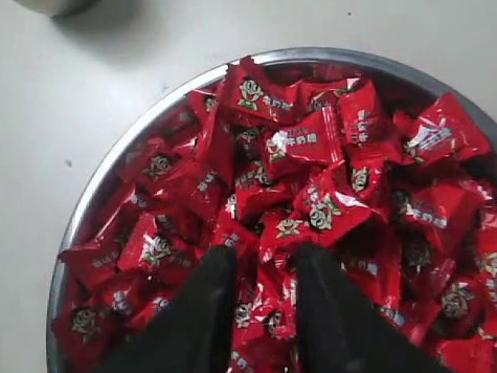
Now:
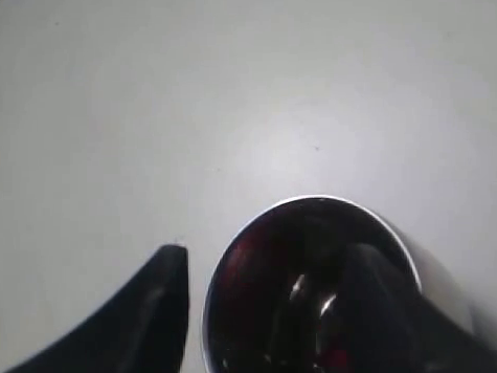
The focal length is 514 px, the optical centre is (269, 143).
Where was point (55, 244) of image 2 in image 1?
out of view
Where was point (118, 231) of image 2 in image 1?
out of view
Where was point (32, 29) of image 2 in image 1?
out of view
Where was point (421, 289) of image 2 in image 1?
on the gripper
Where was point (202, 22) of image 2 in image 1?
out of view
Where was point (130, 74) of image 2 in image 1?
out of view
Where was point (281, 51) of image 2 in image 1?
out of view
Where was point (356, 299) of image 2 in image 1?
on the gripper
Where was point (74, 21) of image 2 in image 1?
out of view
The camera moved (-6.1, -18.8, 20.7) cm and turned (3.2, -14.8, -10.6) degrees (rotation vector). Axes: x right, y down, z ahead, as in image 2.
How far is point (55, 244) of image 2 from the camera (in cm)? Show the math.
In image 1: out of view, so can't triangulate
Depth by eye ≈ 31.6 cm
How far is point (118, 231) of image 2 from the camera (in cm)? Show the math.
In image 1: out of view, so can't triangulate
Depth by eye ≈ 29.6 cm
